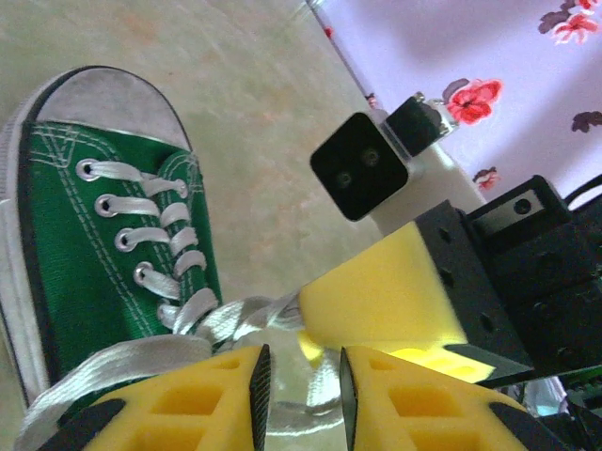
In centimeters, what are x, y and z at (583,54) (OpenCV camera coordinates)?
(43.3, -26.3, 56.2)

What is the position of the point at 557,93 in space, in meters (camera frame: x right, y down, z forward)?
(0.410, -0.211, 0.586)

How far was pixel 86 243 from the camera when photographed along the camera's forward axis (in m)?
0.140

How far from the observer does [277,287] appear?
0.829ft

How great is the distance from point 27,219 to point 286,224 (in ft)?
0.617

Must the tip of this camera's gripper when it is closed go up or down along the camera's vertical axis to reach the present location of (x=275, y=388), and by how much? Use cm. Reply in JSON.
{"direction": "down", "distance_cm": 6.3}

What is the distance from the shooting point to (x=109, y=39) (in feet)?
0.818

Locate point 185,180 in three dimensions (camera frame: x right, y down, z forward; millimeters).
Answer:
(-57, -22, 184)

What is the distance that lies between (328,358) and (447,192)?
0.108 meters

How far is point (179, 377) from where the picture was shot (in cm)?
7.2

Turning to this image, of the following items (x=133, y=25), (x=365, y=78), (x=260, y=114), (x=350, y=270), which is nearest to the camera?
(x=350, y=270)

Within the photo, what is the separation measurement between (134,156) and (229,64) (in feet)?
0.770

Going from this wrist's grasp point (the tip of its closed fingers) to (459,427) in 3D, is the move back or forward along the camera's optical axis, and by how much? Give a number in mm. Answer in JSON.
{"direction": "back", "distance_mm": 38}

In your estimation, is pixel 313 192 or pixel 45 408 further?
pixel 313 192

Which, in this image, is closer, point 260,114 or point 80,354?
point 80,354

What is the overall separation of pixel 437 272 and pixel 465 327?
0.051 ft

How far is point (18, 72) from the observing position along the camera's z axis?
187 millimetres

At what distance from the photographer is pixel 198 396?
7.2 centimetres

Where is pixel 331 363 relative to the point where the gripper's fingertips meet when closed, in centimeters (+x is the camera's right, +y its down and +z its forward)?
(0.7, 0.7, 0.4)

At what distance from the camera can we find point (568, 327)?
4.60 inches

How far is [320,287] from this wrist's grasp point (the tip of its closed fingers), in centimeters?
1.4

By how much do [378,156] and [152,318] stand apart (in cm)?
11.8

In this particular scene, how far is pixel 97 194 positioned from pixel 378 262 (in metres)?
0.117

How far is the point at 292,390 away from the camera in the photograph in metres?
0.216

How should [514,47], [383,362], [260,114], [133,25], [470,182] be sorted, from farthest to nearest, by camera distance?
[514,47]
[260,114]
[133,25]
[470,182]
[383,362]

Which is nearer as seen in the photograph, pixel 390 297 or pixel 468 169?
pixel 390 297

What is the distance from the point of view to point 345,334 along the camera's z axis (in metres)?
0.093
